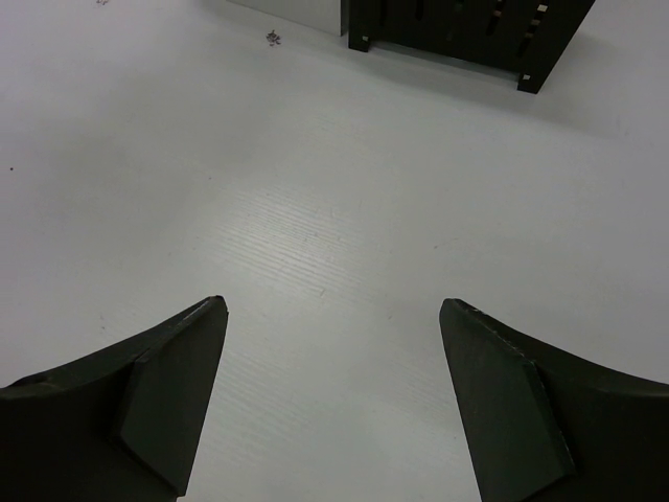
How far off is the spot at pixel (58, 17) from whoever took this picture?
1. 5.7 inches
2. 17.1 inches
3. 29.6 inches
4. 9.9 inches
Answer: 2
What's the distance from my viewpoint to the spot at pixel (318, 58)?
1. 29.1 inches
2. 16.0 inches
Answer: 2
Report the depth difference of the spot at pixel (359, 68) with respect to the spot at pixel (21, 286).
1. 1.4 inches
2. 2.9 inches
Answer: 2
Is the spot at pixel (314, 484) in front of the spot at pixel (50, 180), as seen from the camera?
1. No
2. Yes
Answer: 2
